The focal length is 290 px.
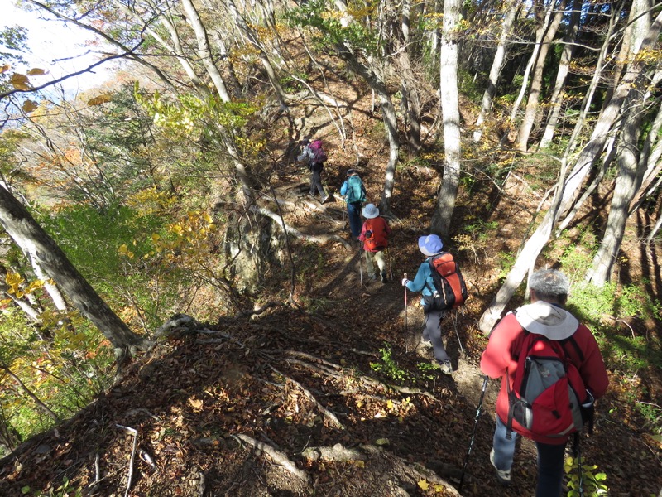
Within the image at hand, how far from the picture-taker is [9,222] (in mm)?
3533

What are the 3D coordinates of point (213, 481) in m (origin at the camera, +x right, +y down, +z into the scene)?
(-1.04, 2.07, 2.61)

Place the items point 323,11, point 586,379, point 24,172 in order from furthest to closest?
point 24,172, point 323,11, point 586,379

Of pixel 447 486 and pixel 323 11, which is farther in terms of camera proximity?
pixel 323 11

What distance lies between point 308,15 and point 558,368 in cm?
732

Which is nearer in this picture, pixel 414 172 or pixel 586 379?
pixel 586 379

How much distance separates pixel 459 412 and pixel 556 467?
195 centimetres

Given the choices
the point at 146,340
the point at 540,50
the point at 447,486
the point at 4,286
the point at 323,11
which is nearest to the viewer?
the point at 447,486

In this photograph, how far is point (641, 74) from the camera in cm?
495

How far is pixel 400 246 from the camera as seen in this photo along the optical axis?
8.47 m

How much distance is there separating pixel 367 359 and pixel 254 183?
26.1 ft

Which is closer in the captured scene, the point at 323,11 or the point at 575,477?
the point at 575,477

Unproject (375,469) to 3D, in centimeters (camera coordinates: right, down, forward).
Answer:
(42, 209, 278)

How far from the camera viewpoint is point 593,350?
2.24 m

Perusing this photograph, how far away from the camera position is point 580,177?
5.67 meters

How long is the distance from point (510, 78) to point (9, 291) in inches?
798

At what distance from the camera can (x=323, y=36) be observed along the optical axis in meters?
6.67

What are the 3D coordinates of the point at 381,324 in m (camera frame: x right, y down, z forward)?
(1.08, 1.64, 6.35)

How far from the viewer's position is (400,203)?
10008 mm

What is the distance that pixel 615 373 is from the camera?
20.3 ft

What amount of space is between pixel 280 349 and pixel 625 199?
28.0 ft

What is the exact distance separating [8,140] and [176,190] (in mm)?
6459

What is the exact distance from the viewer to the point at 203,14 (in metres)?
17.4
